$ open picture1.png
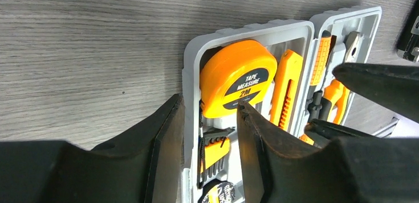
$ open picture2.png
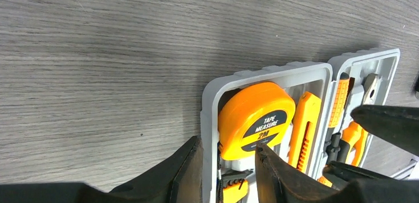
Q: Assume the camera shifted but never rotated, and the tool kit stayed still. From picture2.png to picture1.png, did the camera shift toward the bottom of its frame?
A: Yes.
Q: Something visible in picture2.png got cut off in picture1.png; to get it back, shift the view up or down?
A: Up.
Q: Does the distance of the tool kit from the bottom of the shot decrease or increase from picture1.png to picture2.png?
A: Decrease.
